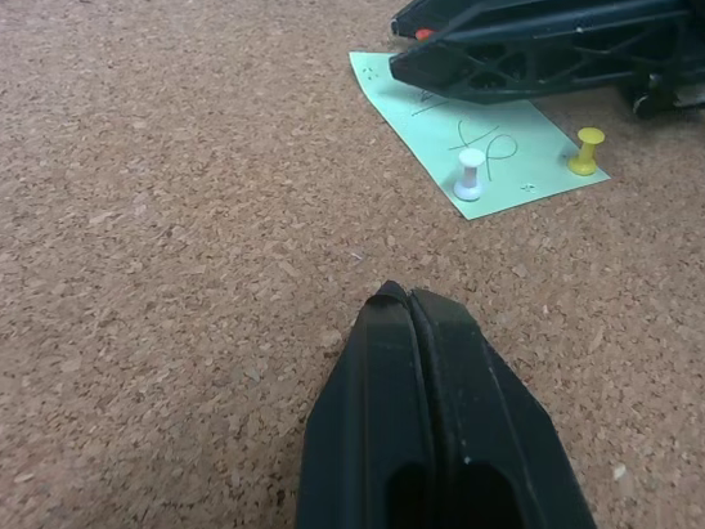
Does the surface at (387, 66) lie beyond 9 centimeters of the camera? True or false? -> True
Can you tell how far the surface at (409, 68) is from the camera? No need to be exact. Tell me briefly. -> The range from the camera to the surface at (409, 68) is 15 centimeters.
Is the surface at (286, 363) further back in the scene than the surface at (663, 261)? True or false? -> False
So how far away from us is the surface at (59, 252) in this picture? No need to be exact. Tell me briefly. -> From the lens, the surface at (59, 252) is about 11 centimeters away.
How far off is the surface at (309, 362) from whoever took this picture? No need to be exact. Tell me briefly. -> Relative to the camera, the surface at (309, 362) sits at a depth of 10 centimeters.
